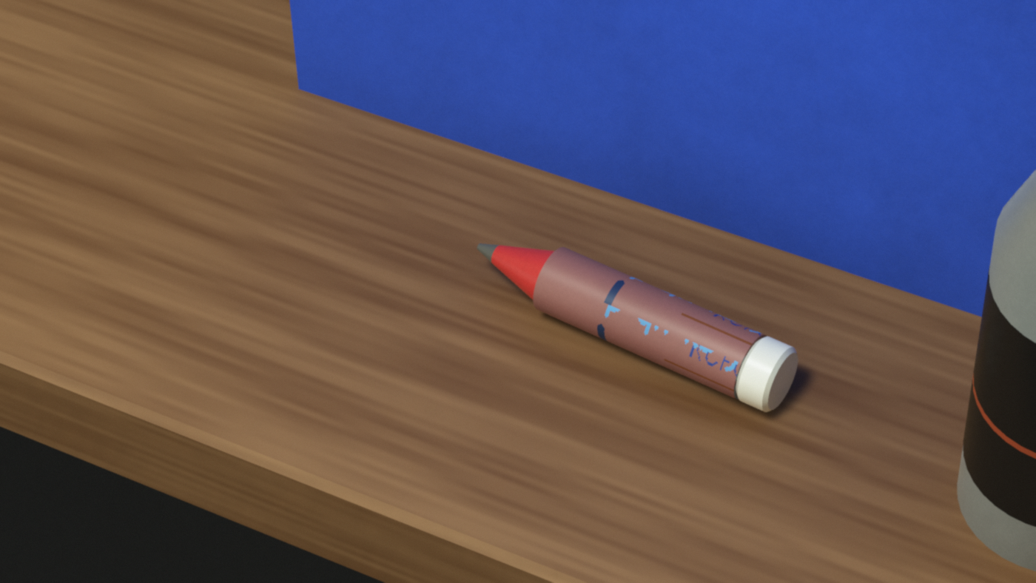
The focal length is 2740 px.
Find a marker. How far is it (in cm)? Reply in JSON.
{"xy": [651, 322], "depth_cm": 64.7}
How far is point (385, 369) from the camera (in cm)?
65.9
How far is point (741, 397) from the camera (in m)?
0.642
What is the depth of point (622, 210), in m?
0.695
